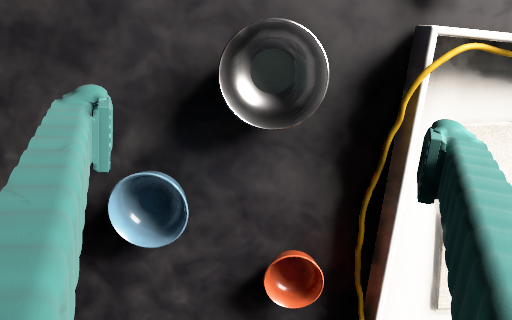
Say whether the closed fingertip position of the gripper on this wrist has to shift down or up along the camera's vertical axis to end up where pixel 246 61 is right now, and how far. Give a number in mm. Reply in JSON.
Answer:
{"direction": "up", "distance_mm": 85}

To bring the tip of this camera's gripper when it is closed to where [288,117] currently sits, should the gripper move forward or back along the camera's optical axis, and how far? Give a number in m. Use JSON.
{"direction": "forward", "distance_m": 0.169}

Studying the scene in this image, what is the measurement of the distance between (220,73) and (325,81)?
3.87 inches

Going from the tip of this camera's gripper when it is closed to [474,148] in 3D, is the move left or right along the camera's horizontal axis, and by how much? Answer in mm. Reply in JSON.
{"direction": "right", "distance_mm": 111}

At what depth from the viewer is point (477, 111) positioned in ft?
1.613

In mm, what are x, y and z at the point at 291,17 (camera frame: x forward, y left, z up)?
(475, -35, 142)

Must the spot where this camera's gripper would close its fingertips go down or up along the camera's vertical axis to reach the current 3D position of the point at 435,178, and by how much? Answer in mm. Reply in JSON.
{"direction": "down", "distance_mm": 24}

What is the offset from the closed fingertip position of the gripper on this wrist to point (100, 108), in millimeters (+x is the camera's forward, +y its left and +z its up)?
(-46, 91, 14)

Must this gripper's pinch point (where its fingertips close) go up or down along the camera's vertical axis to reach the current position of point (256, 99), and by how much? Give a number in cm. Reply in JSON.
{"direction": "up", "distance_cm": 4.8}

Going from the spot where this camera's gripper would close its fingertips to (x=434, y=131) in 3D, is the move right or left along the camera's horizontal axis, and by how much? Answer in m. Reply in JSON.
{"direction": "right", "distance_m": 0.097}

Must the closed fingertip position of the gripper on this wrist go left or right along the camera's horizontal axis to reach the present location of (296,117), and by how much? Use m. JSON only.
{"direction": "right", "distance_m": 0.032}

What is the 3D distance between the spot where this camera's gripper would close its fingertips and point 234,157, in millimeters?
217

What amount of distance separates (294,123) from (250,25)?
0.100 metres

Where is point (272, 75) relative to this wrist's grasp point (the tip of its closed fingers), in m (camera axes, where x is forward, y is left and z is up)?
(0.182, -0.010, 0.072)

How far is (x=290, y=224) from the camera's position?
0.538 meters

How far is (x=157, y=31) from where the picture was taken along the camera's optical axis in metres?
0.481

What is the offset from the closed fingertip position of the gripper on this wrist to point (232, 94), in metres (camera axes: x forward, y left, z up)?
(0.166, 0.030, 0.051)

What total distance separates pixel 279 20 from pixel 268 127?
9.9 cm

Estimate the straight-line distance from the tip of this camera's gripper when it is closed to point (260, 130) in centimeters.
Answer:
20.6

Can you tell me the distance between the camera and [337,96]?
0.496 metres
